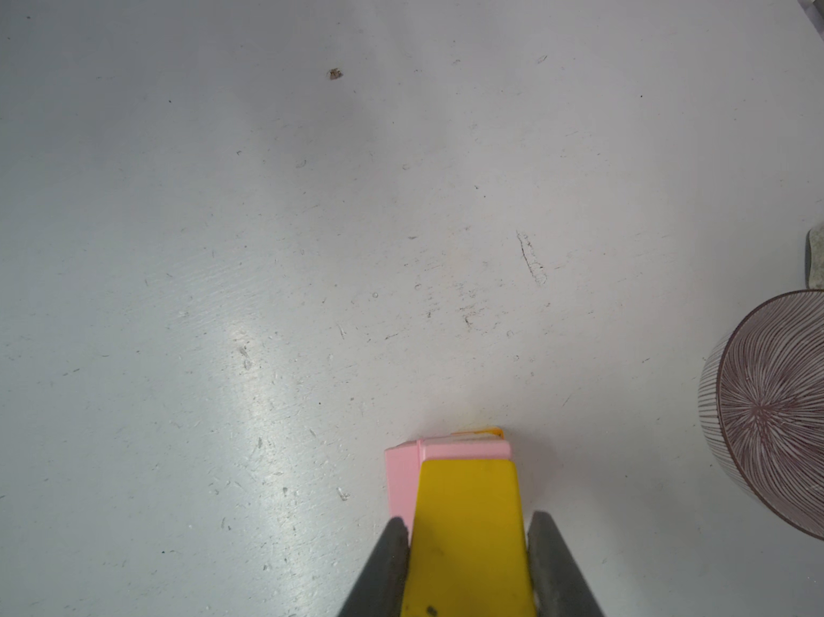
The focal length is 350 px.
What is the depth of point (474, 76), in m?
0.287
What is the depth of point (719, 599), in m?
0.207
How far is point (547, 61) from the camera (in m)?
0.289
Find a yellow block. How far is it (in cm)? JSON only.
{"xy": [469, 581], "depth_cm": 8.5}
